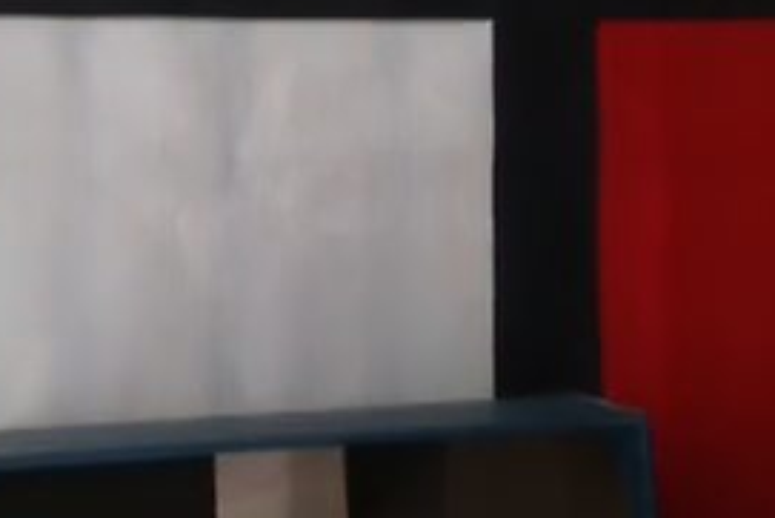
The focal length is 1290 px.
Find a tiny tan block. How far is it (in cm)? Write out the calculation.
Location: (284, 510)
Edges: (218, 517), (344, 511)
Size in the image = sqrt((344 - 218)**2 + (517 - 511)**2) = 126 px
Real size ~ 2.8 cm
Depth = focal length * real size / size in the image = 1290 * 2.8 / 126 = 28.7 cm
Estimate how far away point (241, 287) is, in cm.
32.7
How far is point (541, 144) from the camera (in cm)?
33.1
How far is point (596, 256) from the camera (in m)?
0.329
